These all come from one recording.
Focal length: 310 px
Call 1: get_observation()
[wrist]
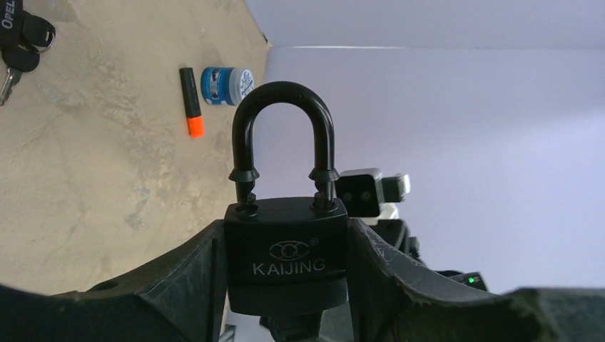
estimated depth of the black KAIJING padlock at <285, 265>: 12.3 centimeters
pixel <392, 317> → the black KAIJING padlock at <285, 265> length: 5.8 centimeters
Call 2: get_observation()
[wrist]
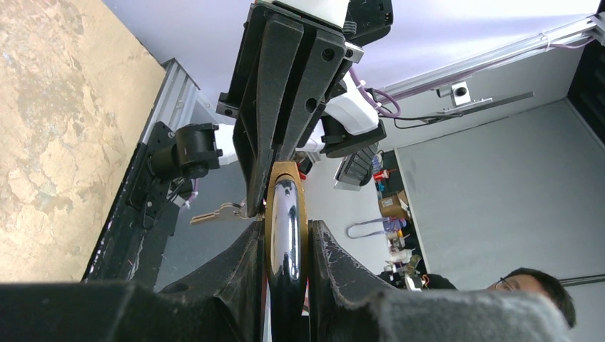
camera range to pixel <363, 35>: 27.1 centimeters
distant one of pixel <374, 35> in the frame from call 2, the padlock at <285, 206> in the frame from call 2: pixel <374, 35> in the frame from call 2
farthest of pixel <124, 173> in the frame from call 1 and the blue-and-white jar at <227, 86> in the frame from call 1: the blue-and-white jar at <227, 86> in the frame from call 1
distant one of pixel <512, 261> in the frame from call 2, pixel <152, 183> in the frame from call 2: pixel <512, 261> in the frame from call 2
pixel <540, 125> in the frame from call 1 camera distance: 69.5 centimeters
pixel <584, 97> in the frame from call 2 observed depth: 276.4 centimeters
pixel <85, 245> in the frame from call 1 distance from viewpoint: 32.0 centimeters
